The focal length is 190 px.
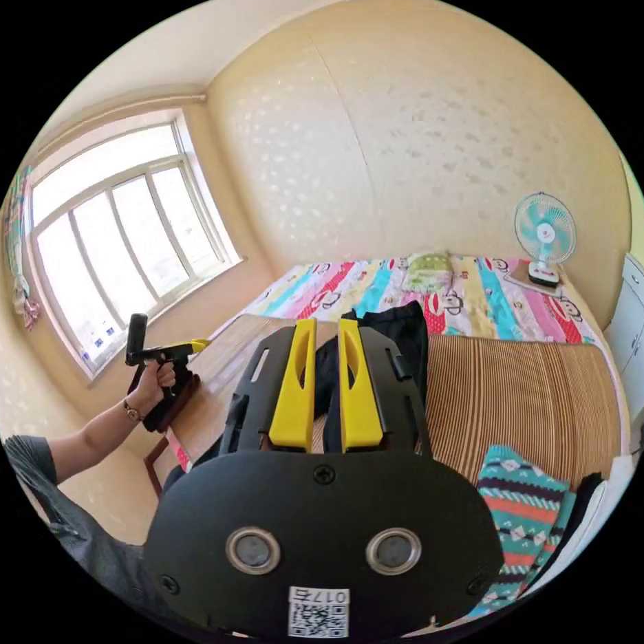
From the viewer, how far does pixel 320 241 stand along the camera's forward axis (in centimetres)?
168.8

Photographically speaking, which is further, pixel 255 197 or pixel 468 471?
pixel 255 197

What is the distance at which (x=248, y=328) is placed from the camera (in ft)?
4.097

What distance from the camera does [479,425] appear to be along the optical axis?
379mm

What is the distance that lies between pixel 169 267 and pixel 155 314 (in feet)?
1.605

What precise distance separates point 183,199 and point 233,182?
23.19 inches

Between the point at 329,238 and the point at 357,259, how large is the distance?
31.3 cm

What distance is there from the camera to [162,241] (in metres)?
1.427

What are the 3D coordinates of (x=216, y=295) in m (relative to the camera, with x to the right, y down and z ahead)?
(-1.068, -0.271, 1.774)

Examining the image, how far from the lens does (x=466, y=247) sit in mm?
1062

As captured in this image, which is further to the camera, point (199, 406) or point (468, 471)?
point (199, 406)

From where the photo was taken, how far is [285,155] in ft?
4.326

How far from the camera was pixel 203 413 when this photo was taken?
74.1 centimetres

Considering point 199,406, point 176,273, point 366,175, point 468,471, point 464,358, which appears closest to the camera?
point 468,471

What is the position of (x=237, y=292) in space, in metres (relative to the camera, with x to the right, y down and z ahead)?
(-0.909, -0.318, 1.955)

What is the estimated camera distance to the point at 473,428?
38.0cm

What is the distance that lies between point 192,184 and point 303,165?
50.99 inches

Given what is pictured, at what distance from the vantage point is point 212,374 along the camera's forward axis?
0.959 metres

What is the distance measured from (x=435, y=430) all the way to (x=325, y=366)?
1.504 feet

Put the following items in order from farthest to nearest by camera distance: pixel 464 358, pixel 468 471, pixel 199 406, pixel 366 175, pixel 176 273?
1. pixel 176 273
2. pixel 366 175
3. pixel 199 406
4. pixel 464 358
5. pixel 468 471

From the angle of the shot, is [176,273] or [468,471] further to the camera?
[176,273]

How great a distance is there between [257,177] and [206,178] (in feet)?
1.875

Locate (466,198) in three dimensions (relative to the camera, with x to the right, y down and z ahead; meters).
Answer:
(0.922, -0.798, 0.879)
